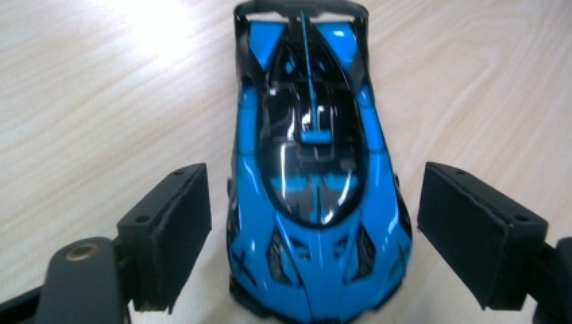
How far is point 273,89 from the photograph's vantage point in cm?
12.4

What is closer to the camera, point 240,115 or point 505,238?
point 505,238

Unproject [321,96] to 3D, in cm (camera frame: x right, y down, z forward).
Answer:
(1.4, -2.7, 11.8)

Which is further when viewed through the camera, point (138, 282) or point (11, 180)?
point (11, 180)

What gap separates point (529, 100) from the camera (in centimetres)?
17.0

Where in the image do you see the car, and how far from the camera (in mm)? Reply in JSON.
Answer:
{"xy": [310, 135], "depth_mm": 112}

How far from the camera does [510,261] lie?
0.208 ft

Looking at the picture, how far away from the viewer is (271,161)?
113 mm

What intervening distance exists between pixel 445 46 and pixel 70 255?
0.716 feet

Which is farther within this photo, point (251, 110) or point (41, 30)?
point (41, 30)

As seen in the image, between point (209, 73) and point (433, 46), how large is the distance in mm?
143

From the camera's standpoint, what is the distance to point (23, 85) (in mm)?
156

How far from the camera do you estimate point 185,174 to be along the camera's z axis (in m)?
0.085

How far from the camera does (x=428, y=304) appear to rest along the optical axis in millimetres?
115

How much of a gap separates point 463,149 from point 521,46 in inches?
4.09

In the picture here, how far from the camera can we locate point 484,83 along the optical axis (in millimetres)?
175

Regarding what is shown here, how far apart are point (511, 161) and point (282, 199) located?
125 millimetres

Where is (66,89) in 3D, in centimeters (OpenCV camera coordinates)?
(-11.8, -3.9, 15.6)
